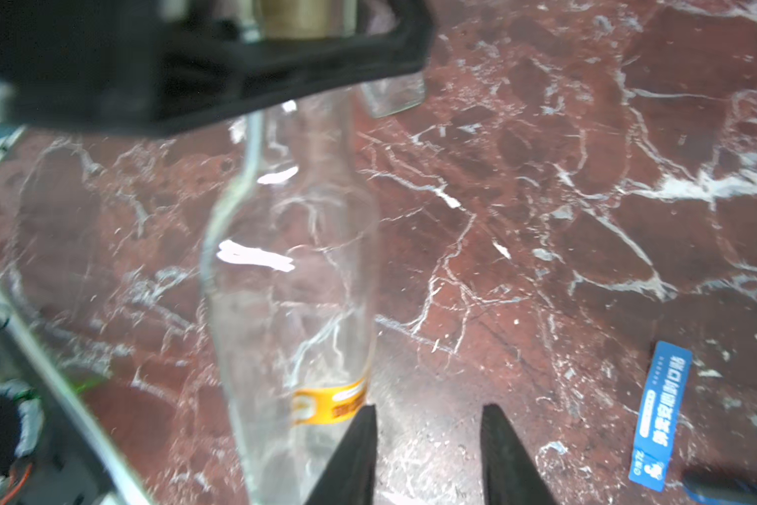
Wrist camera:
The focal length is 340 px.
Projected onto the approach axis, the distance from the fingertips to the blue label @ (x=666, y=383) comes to 9 cm.
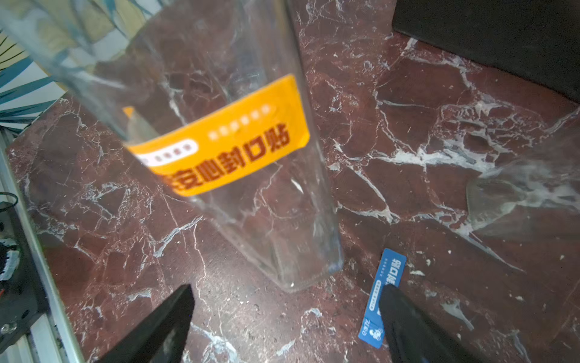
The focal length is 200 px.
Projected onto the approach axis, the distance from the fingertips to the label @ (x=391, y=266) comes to 8 cm.
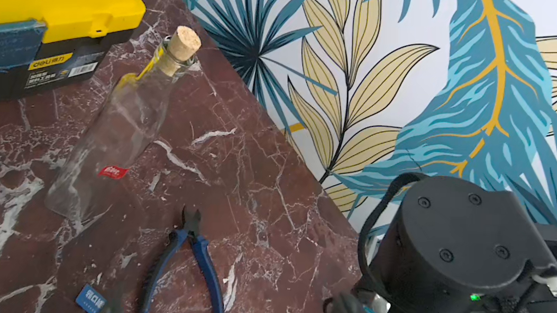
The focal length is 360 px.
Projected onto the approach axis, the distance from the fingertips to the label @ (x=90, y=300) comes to 19 cm.
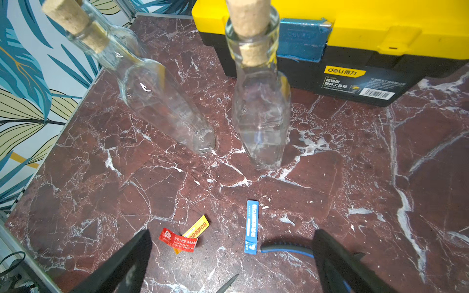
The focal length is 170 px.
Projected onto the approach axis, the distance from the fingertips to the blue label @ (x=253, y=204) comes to 16 cm.
